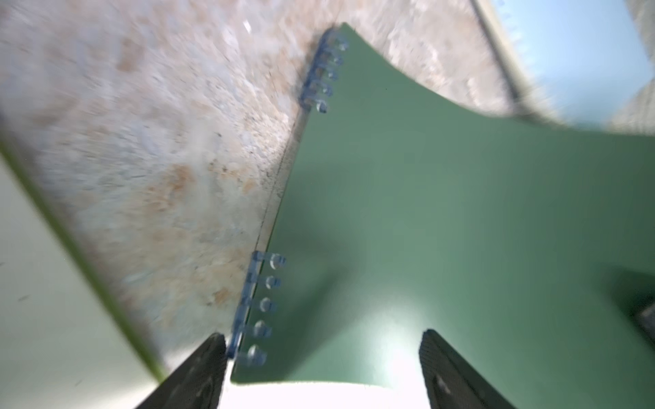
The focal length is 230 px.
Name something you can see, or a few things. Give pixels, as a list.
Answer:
- clear plastic rings (260,304)

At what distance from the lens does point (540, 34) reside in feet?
0.640

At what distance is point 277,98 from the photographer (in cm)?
13.6

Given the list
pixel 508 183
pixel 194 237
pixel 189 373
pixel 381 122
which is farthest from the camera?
pixel 508 183

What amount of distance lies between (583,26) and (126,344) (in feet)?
1.353

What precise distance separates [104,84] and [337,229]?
140 mm

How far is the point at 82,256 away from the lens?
110 mm

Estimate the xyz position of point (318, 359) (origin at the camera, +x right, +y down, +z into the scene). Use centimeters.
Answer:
(-0.3, 8.3, 13.5)

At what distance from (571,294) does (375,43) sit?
0.240m

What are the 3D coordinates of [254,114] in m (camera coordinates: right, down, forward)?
(-0.040, -0.051, 0.133)

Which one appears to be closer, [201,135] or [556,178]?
[201,135]

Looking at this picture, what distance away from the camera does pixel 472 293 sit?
16.2 centimetres

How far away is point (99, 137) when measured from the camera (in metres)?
0.113

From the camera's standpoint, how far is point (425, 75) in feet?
0.538

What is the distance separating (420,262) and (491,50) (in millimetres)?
169

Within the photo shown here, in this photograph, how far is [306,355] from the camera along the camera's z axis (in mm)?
133

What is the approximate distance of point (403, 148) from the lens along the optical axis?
154 mm

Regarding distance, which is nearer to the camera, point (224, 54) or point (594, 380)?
point (224, 54)
